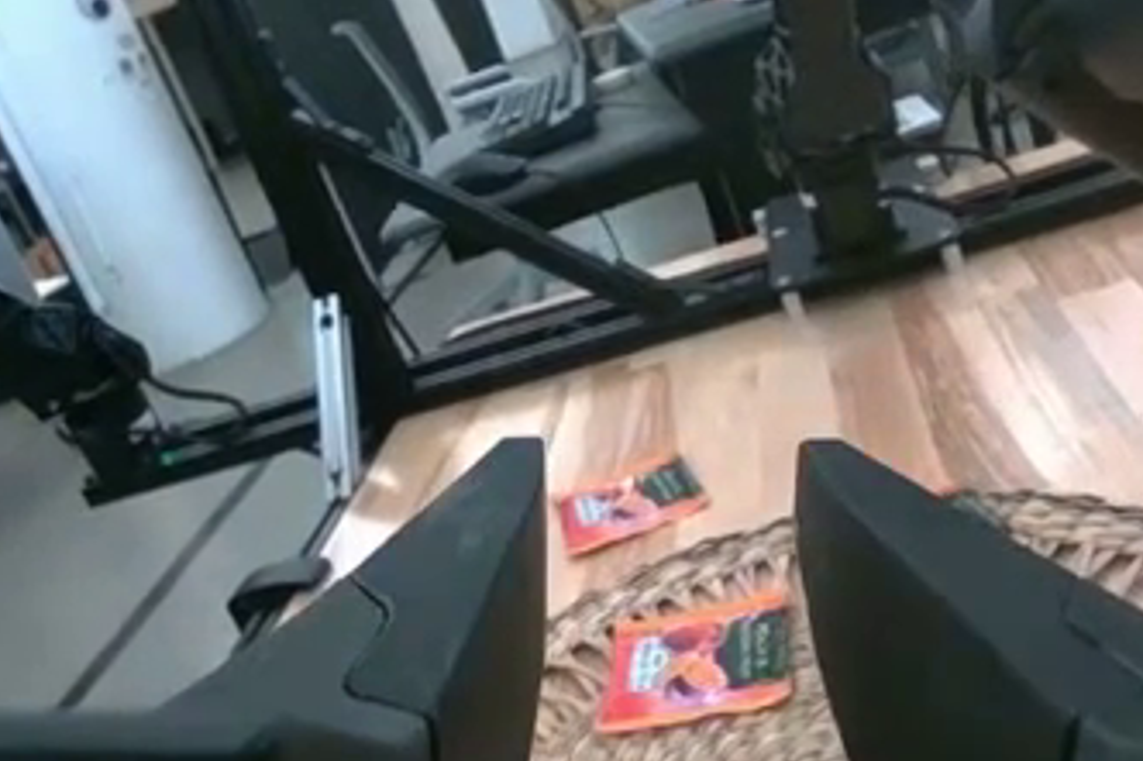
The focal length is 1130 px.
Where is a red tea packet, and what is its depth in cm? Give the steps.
Location: (704, 662)
Edges: (609, 683), (790, 645)
Size in the image = √((790 − 609)² + (683 − 645)²) = 185 px
Actual size ≈ 7.3 cm
Depth = focal length × actual size / size in the image = 1130 × 7.3 / 185 = 44.6 cm
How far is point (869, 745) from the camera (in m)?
0.088
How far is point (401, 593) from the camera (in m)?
0.073
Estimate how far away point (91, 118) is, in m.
3.969
